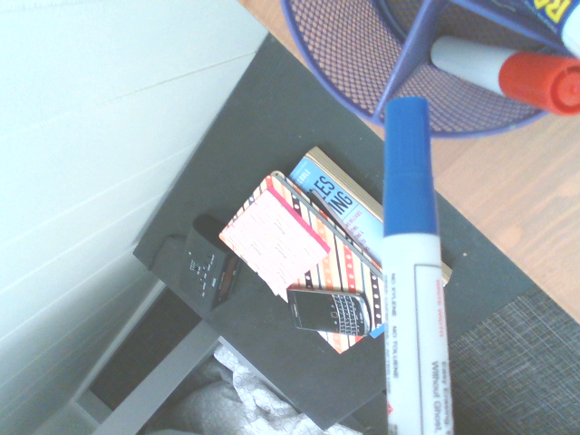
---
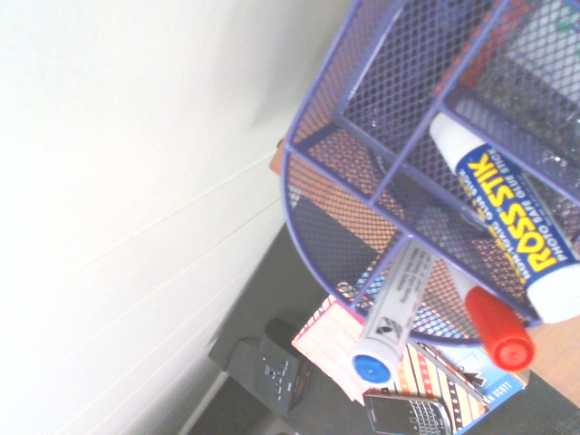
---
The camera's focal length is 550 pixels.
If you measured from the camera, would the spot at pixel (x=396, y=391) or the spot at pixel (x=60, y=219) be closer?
the spot at pixel (x=60, y=219)
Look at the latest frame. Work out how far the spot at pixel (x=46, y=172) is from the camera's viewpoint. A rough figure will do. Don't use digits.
twenty centimetres
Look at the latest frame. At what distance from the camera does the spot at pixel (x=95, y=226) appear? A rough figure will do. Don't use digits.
twenty-six centimetres
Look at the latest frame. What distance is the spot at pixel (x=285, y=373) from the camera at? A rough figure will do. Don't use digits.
seventy-four centimetres
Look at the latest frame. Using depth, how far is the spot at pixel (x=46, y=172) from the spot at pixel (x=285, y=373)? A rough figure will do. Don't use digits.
sixty centimetres
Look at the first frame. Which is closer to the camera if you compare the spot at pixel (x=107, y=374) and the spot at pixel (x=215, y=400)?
the spot at pixel (x=215, y=400)
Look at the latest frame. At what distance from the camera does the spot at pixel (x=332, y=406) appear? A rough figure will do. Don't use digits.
eighty centimetres
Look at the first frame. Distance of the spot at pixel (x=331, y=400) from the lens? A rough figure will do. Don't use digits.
eighty-one centimetres
